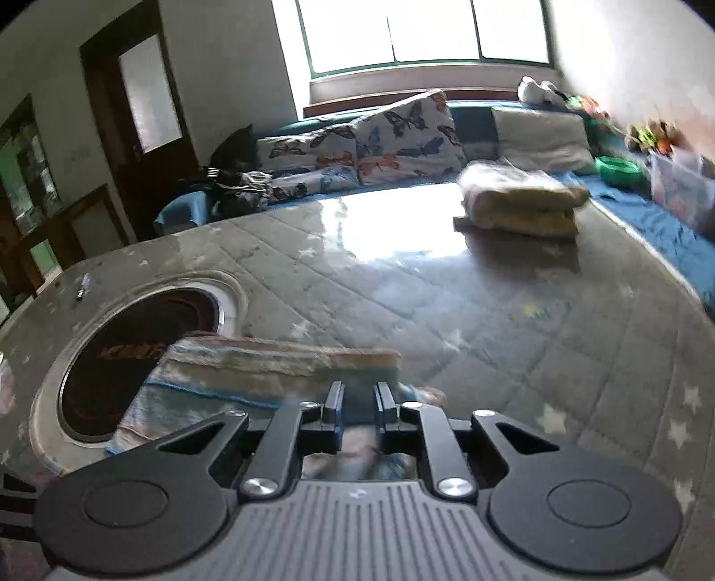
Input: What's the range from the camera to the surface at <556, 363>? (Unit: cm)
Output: Somewhere near 20.4 cm.
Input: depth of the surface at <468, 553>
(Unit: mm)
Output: About 38 mm.
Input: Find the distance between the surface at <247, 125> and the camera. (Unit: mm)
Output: Estimated at 1816 mm.
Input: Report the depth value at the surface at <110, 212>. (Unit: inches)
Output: Somewhere near 85.2 in.
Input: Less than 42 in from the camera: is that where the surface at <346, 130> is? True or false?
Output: false
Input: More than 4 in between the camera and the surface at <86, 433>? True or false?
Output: true
